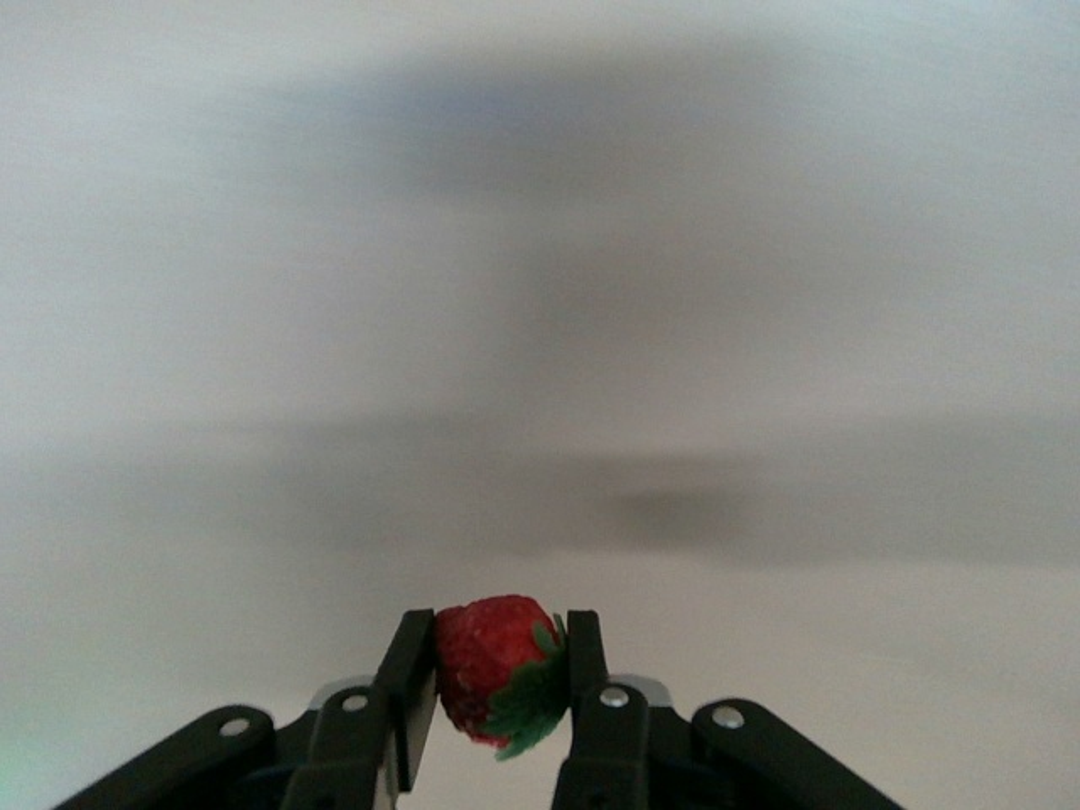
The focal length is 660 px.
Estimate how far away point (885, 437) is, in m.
0.165
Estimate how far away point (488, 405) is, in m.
0.191
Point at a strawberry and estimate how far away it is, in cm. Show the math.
Pixel: (503, 679)
Endpoints: (499, 596), (505, 758)
Size in pixels = √((505 - 499)² + (758 - 596)²) = 162 px
True size ≈ 3.4 cm
Distance = focal length · true size / size in pixels = 660 · 3.4 / 162 = 13.9 cm
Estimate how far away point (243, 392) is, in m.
0.213
